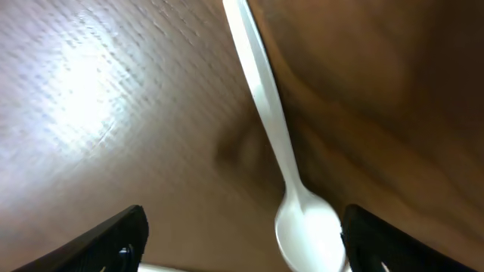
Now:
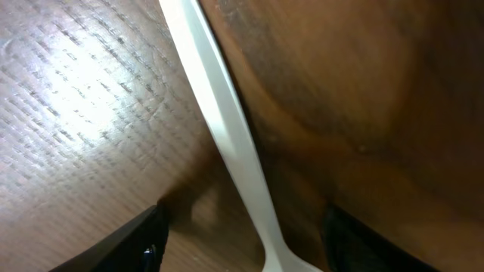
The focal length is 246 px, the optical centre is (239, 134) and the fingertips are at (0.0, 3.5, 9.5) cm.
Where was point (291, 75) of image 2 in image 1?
[307, 57]
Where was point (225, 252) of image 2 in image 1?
[256, 192]
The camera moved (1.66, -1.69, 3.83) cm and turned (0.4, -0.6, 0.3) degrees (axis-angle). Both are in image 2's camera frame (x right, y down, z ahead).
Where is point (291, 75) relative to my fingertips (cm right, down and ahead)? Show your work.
In image 1: (307, 57)
Lens distortion: small
Corrected for the turn = (307, 57) rotated by (-0.4, 0.6, -0.3) degrees = (309, 58)
Disparity in x = 309 − 291 = 18 px
Pixels from centre = 309 − 239 = 70 px
Depth = (focal length × move right − pixels from centre × move ahead) ÷ disparity = (246 × 1.66 − 70 × 3.83) ÷ 18 = (408.36 − 268.1) ÷ 18 = 140.26 ÷ 18 = 7.8 cm
Right of the camera = (x − centre x) × depth ÷ focal length = (291 − 239) × 7.8 ÷ 246 = 1.6 cm
Down from the camera = (y − centre y) × depth ÷ focal length = (75 − 134) × 7.8 ÷ 246 = -1.9 cm
Offset = (right, down, depth) − fingertips = (1.6, -1.9, 7.8) − (0.0, 3.5, 9.5) = (1.6, -5.4, -1.7) cm
If I closed now, would that point be between the fingertips? no
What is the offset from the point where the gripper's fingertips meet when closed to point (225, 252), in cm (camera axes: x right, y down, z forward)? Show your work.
In image 1: (256, 192)
Lens distortion: small
Corrected for the turn = (256, 192) rotated by (-0.4, 0.6, -0.3) degrees = (259, 194)
Disparity in y = 194 − 252 = -58 px
Pixels from centre = 194 − 134 = 60 px
Depth = (focal length × move down − pixels from centre × move ahead) ÷ disparity = (246 × (-1.69) − 60 × 3.83) ÷ (-58) = (-415.74 − 229.8) ÷ (-58) = -645.54 ÷ (-58) = 11.1 cm
Right of the camera = (x − centre x) × depth ÷ focal length = (225 − 239) × 11.1 ÷ 246 = -0.6 cm
Down from the camera = (y − centre y) × depth ÷ focal length = (252 − 134) × 11.1 ÷ 246 = 5.3 cm
Offset = (right, down, depth) − fingertips = (-0.6, 5.3, 11.1) − (0.0, 3.5, 9.5) = (-0.6, 1.8, 1.6) cm
If I closed now, would that point be between the fingertips? no
